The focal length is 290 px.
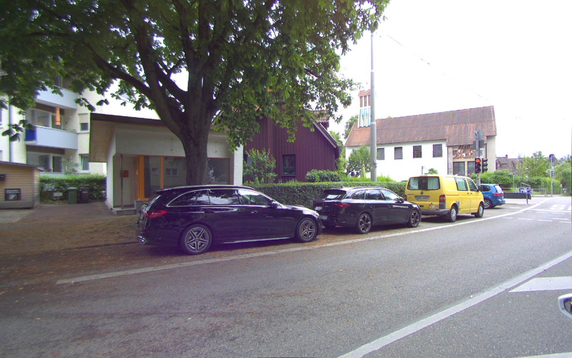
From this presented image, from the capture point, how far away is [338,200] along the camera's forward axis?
8912 millimetres

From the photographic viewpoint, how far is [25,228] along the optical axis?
8.50 m

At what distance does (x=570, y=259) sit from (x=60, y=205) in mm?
19398

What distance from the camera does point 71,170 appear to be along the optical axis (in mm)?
19148

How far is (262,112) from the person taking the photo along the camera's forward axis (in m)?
8.72

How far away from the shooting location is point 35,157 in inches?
831

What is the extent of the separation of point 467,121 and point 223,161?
163 ft

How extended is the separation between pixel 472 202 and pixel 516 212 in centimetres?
326

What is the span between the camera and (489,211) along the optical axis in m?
15.7

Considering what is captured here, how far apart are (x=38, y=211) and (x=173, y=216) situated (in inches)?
416

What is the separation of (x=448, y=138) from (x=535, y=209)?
118 feet

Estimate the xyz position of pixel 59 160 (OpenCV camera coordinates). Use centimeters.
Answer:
(-1644, -142, 2110)

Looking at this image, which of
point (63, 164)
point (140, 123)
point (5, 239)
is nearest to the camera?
point (5, 239)

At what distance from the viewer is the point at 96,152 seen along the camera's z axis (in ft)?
53.9

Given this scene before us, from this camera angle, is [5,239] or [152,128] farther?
[152,128]

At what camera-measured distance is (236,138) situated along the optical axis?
1091 cm

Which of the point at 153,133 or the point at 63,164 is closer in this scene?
the point at 153,133

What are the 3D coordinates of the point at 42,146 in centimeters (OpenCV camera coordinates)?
(-1647, -227, 1965)

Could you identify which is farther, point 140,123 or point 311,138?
point 311,138

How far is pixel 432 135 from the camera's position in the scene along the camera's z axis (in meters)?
51.0

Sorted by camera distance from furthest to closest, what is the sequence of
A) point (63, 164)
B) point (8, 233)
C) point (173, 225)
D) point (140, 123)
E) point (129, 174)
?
point (63, 164)
point (129, 174)
point (140, 123)
point (8, 233)
point (173, 225)

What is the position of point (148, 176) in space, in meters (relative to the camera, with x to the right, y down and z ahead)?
(-8.84, -0.27, 18.56)

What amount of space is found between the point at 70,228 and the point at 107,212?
3.84 meters
